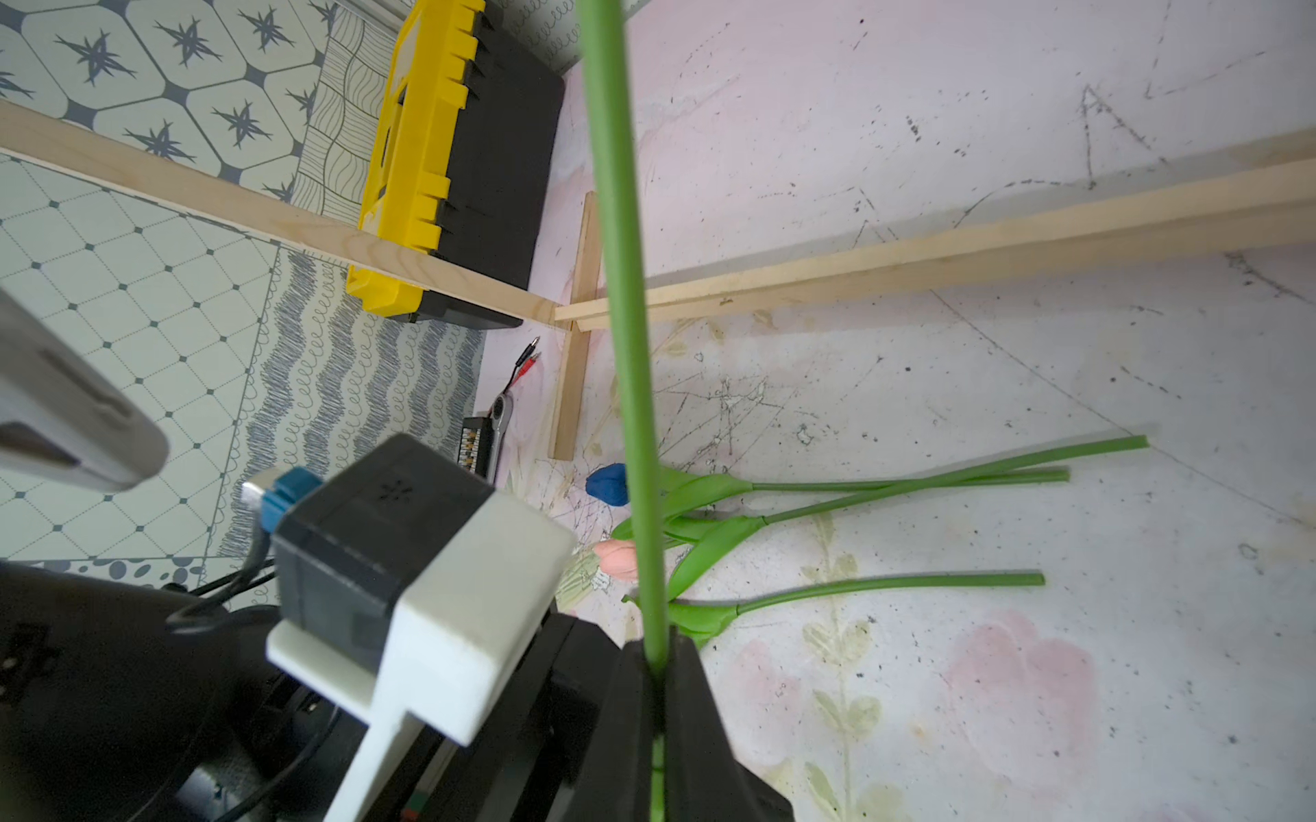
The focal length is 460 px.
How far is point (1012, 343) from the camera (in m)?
0.228
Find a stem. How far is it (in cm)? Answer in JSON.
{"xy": [989, 577], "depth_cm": 21.8}
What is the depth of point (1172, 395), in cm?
18.7
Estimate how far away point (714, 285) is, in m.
0.315
